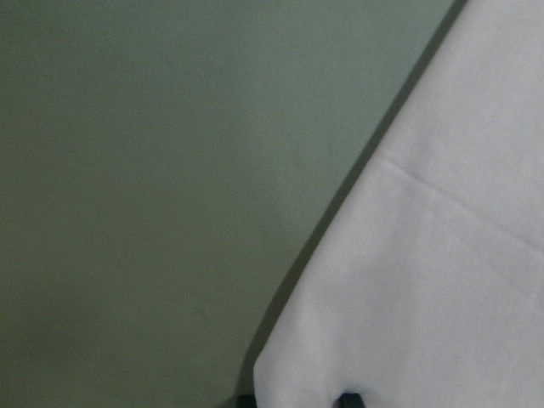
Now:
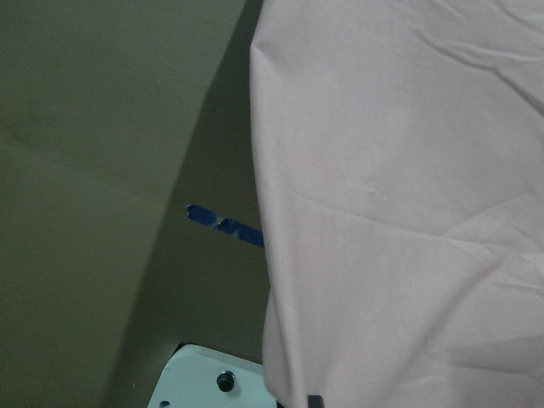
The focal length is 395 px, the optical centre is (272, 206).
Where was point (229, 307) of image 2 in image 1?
out of view
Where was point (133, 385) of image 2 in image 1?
out of view
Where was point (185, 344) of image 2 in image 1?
out of view
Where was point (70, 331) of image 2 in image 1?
out of view
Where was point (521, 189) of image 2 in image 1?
out of view
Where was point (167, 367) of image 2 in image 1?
out of view
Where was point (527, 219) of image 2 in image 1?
out of view
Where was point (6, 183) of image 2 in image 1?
out of view
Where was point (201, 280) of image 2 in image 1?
out of view
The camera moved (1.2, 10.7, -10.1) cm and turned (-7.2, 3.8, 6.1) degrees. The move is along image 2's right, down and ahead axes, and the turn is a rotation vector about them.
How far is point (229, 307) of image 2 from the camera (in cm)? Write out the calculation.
Match in image 1: out of view, so can't triangulate
Estimated depth ≈ 27.3 cm
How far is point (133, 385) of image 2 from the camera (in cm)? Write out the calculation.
Match in image 1: out of view, so can't triangulate
Estimated depth ≈ 27.2 cm
